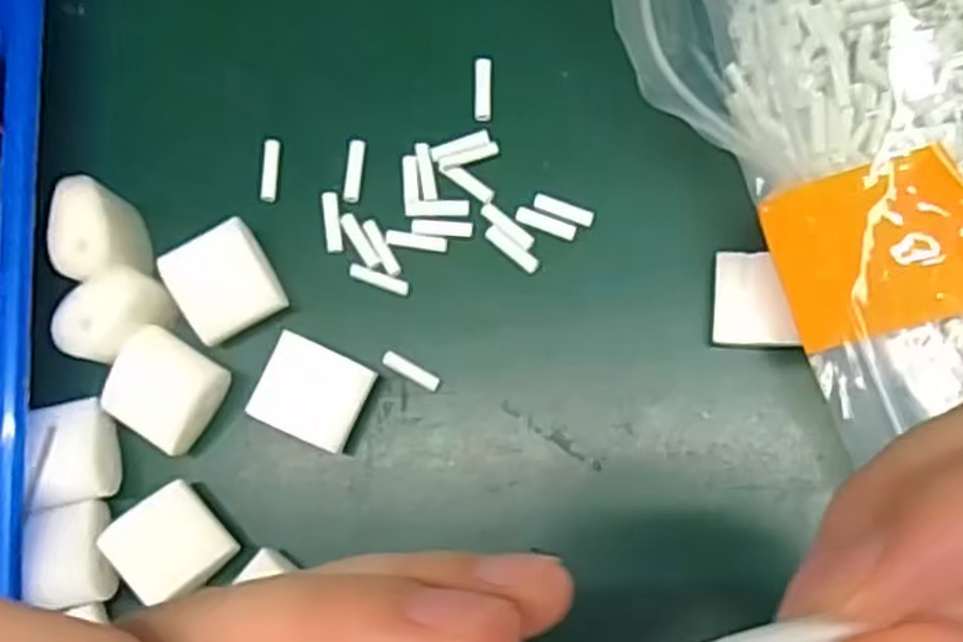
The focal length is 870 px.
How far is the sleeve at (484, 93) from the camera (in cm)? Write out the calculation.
Endpoints: (483, 57), (482, 122)
Actual size: about 2.5 cm
Apparent size = sqrt((483 - 482)^2 + (122 - 57)^2) = 65 px
Depth = focal length * actual size / apparent size = 870 * 2.5 / 65 = 33.5 cm
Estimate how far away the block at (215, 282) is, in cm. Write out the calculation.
Endpoints: (196, 236), (248, 329)
Actual size: about 3.9 cm
Apparent size = sqrt((248 - 196)^2 + (329 - 236)^2) = 107 px
Depth = focal length * actual size / apparent size = 870 * 3.9 / 107 = 31.7 cm
